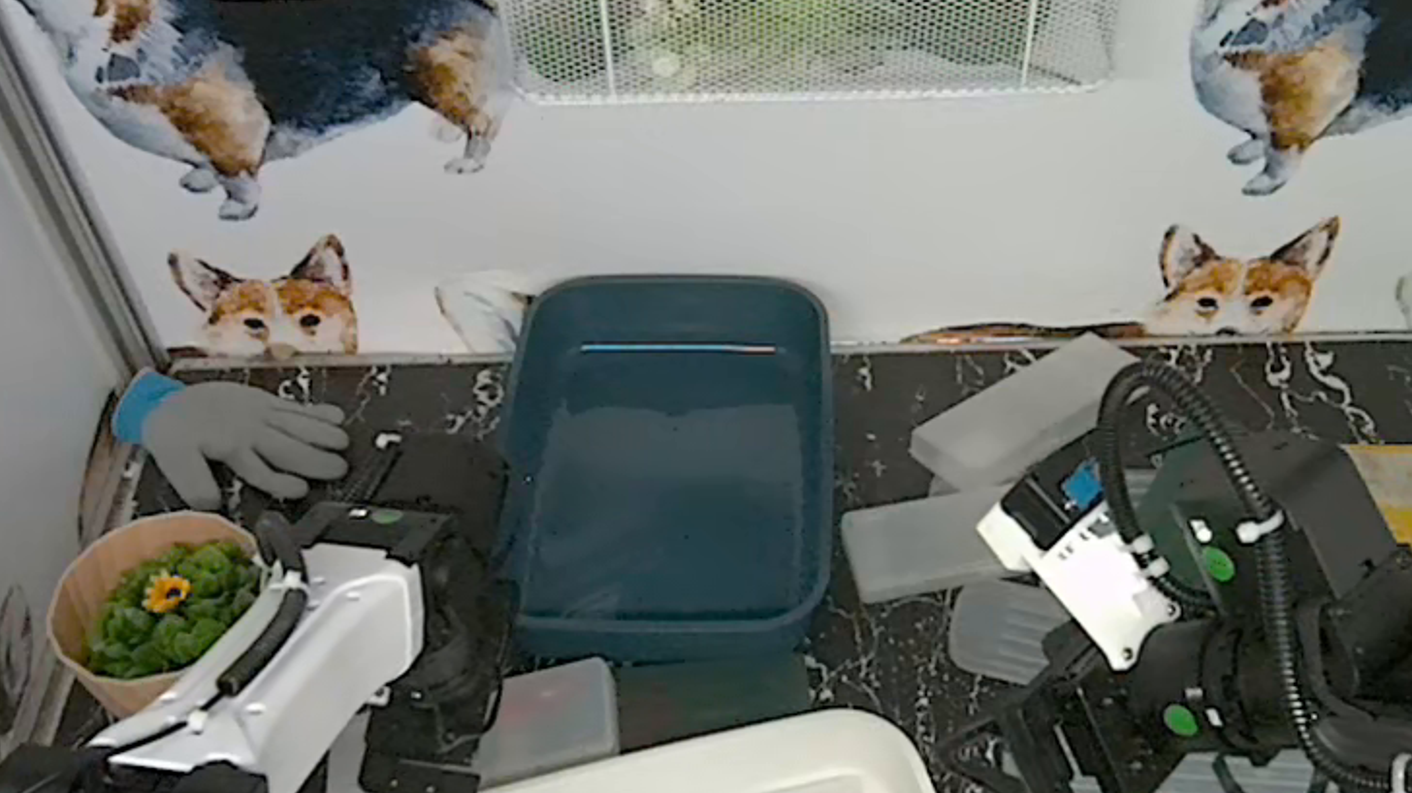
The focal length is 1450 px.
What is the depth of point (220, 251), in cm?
119.9
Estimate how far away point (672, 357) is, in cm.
123.4
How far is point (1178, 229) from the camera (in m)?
1.209
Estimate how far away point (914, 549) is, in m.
1.076
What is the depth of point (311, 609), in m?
0.610
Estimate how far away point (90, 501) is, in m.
1.198
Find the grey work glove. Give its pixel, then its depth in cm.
(204, 431), 118.5 cm
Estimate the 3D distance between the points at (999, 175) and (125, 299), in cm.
72.4
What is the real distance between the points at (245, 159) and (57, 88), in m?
0.137
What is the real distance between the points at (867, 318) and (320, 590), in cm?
72.5
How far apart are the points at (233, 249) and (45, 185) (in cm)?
15.1
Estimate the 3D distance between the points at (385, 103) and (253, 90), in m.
0.096
